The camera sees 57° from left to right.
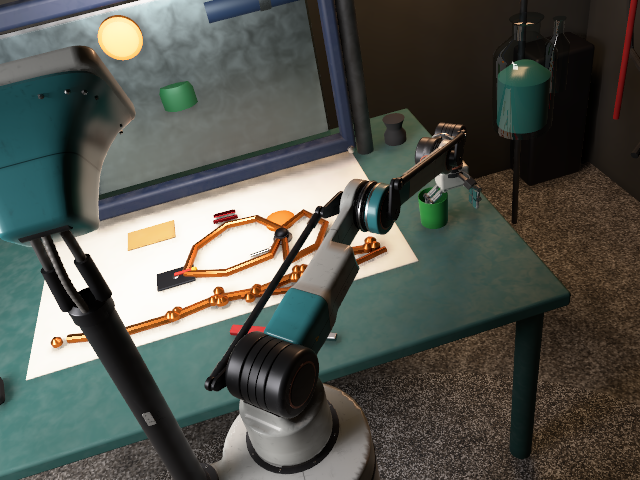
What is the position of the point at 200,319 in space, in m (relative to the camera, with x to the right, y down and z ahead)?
(-0.327, 0.217, 1.622)

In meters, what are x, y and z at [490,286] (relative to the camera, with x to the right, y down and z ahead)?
(0.443, 0.121, 1.540)

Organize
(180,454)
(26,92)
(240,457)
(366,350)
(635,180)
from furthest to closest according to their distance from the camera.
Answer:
1. (635,180)
2. (366,350)
3. (240,457)
4. (180,454)
5. (26,92)

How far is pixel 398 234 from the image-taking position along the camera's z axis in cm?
175.8

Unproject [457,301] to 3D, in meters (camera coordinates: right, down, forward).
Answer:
(0.352, 0.158, 1.519)

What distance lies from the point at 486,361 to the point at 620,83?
111.4 cm

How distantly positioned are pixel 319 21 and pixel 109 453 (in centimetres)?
194.9

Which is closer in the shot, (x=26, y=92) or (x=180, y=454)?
(x=26, y=92)

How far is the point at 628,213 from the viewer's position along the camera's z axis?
9.262 ft

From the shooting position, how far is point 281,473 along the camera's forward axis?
109.1 centimetres

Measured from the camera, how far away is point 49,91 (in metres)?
0.643

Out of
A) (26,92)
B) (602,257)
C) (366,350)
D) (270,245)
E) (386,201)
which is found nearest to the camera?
(26,92)

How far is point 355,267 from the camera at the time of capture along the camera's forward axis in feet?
3.843

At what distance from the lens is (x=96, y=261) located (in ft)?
6.276

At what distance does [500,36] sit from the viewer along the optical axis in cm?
278.9

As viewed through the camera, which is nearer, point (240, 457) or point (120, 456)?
point (240, 457)

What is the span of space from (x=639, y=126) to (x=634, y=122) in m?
0.036

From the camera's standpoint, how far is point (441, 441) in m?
2.079

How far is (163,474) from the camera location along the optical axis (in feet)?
7.106

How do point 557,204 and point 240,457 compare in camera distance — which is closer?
point 240,457

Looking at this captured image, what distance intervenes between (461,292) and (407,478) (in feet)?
2.657

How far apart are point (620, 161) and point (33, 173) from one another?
114.13 inches

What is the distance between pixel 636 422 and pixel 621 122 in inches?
58.41
